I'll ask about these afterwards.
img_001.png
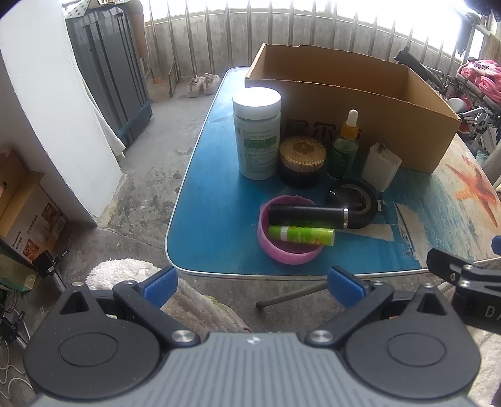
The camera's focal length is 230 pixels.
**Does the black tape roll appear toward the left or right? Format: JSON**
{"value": "right"}

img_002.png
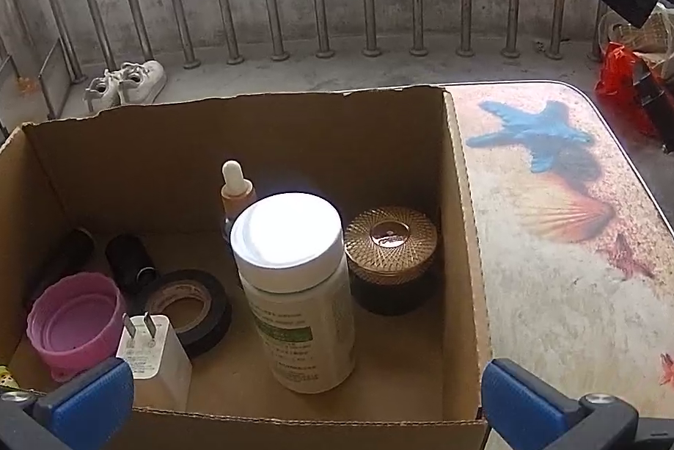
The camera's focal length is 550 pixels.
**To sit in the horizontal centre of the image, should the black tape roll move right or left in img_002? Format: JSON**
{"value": "right"}

